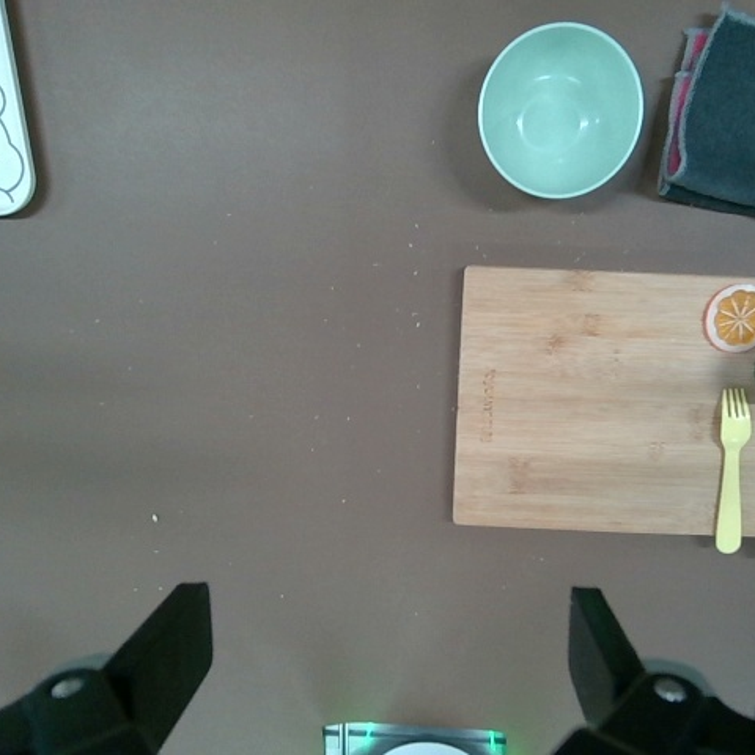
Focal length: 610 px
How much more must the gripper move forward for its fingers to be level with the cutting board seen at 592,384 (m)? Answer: Roughly 0.369 m.
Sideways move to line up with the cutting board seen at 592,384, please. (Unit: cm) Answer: From here, 15.0 cm right.
